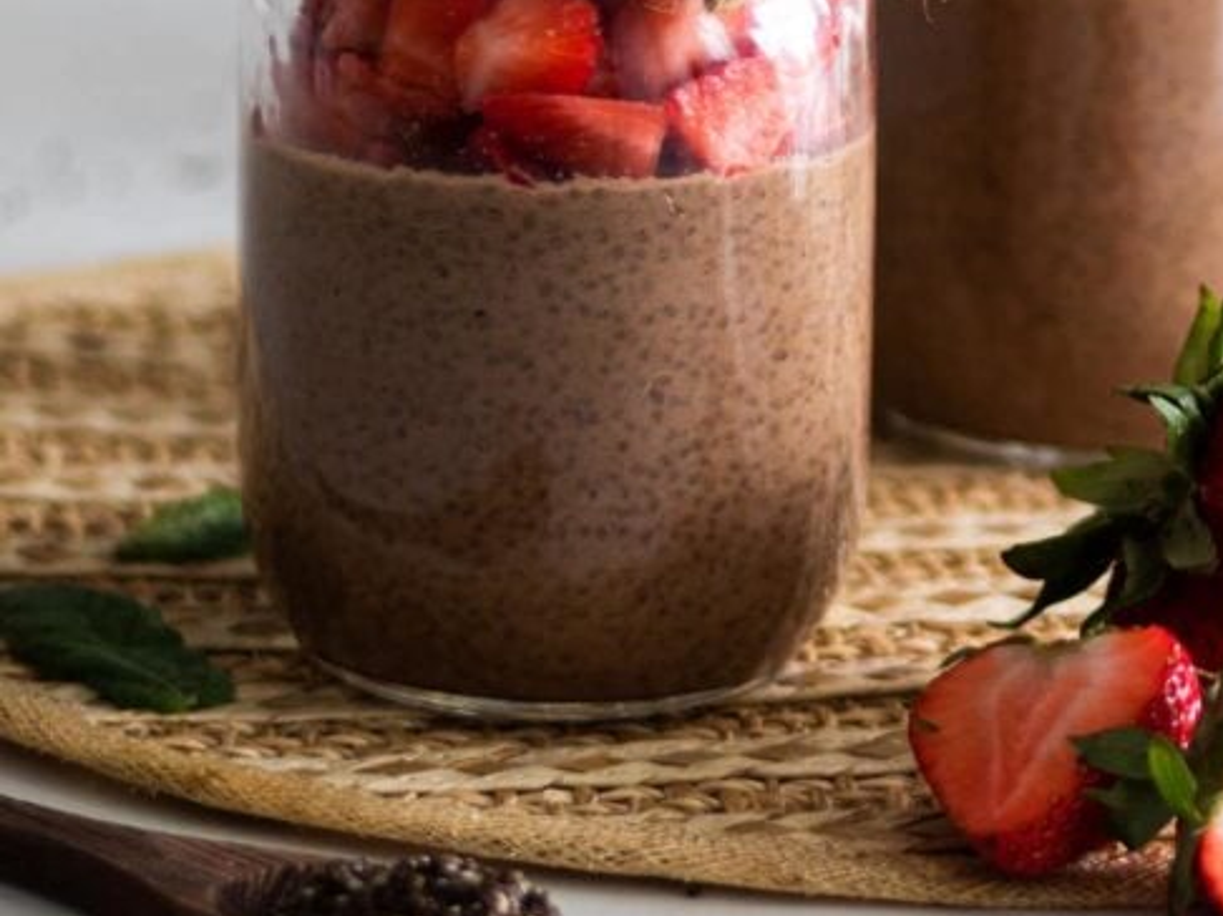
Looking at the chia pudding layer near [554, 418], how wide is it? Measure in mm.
77 millimetres
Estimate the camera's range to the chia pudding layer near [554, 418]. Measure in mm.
660 millimetres
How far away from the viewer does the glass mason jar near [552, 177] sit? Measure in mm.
653 millimetres
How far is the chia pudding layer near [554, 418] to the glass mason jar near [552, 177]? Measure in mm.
31 millimetres
